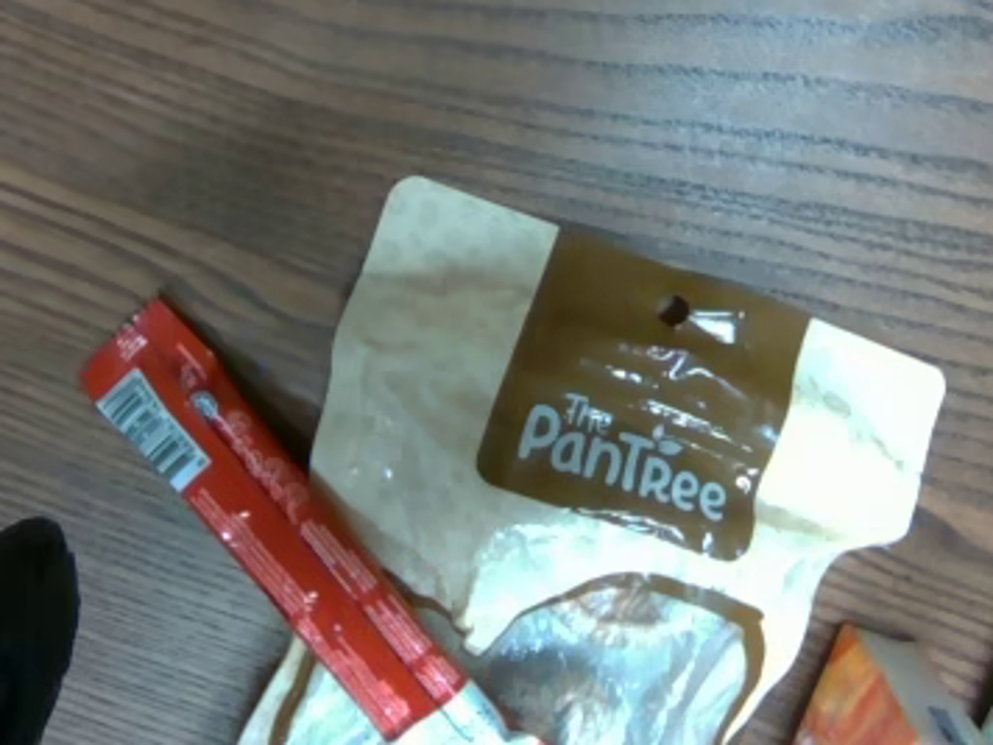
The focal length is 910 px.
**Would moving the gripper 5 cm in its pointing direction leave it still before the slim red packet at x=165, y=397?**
yes

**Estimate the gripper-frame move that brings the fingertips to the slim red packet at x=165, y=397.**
9.5 cm left; 6.4 cm down; 12.1 cm forward

